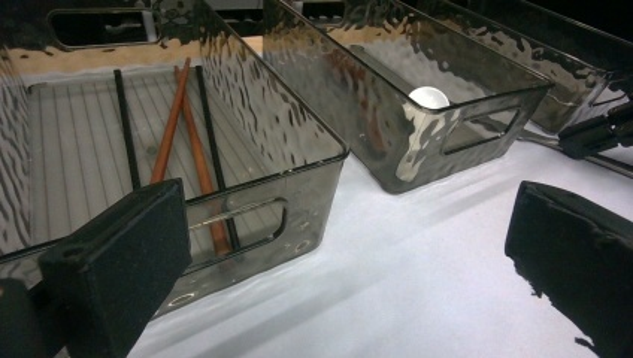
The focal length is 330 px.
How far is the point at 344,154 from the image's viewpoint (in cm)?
15.4

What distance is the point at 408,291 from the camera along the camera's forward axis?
0.633 ft

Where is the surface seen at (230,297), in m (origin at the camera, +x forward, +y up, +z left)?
(0.173, -0.063, 0.046)

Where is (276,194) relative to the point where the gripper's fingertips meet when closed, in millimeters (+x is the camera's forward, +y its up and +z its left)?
(30, 1, 27)

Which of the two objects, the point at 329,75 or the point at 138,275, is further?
the point at 329,75

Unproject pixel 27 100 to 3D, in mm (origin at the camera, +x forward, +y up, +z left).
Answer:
(268, 66, 241)

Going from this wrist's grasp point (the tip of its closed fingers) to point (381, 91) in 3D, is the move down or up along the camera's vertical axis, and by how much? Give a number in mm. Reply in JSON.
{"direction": "up", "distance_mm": 68}

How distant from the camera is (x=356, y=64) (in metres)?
0.239

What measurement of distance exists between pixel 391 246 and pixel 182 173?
0.511 feet

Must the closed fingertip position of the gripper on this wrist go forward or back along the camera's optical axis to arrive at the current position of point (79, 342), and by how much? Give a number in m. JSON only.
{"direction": "back", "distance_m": 0.057}

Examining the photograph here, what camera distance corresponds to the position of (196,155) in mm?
238

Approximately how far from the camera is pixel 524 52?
14.00 inches

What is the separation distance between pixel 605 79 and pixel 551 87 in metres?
0.109

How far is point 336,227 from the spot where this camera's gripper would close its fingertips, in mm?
109

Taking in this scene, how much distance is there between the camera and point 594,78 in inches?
12.27

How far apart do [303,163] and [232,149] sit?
0.085 m

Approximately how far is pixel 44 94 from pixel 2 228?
18.1 cm

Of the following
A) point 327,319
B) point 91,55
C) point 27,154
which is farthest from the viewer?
point 91,55

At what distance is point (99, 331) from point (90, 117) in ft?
0.881

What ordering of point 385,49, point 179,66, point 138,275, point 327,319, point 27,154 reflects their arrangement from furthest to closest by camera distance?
point 385,49, point 179,66, point 27,154, point 327,319, point 138,275

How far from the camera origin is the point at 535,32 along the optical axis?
46.8 centimetres

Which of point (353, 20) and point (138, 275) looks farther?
point (353, 20)

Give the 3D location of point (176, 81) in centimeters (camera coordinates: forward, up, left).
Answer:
(32.2, 9.8, 14.0)

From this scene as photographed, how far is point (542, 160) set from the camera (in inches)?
12.61

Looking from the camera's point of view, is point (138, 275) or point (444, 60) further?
point (444, 60)

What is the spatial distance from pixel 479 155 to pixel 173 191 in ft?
0.885

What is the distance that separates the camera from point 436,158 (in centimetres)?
24.1
